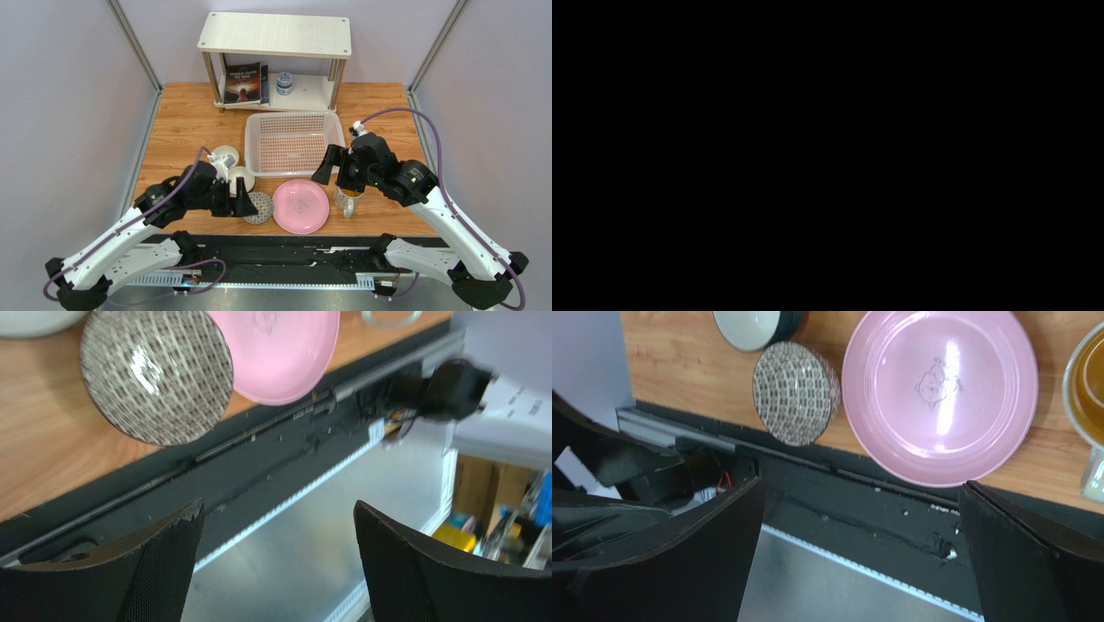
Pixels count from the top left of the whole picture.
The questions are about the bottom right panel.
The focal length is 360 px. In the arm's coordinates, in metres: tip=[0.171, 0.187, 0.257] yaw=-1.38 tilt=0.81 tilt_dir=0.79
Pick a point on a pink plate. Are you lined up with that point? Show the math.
Pink plate: pixel (940, 386)
Where the gripper would land if it went straight down: (989, 411)
Error right in the picture ≈ -0.051 m
Error up in the picture ≈ 0.024 m
Picture right, in the arm's axes = (cos(yaw), sin(yaw)) = (cos(-1.38), sin(-1.38)) = (0.190, -0.982)
Picture up, in the arm's axes = (-sin(yaw), cos(yaw)) = (0.982, 0.190)
Move = error right * picture right + error up * picture up = -0.051 * (0.190, -0.982) + 0.024 * (0.982, 0.190) = (0.014, 0.055) m
Target = tip + move = (0.171, 0.187) + (0.014, 0.055) = (0.185, 0.242) m
Distance to move = sqrt(0.014^2 + 0.055^2) = 0.057 m
Lined up (within 0.02 m)? 0.057 >= 0.02, so no
